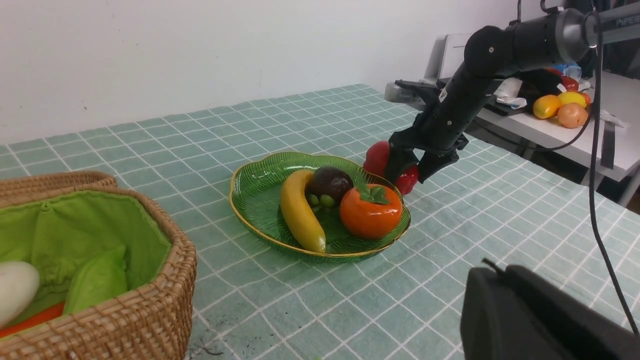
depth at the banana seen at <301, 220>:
56.4 cm
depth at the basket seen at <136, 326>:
30.6 cm
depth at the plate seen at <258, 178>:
65.4 cm
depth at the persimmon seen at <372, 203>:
57.4 cm
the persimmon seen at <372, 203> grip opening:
7.9 cm
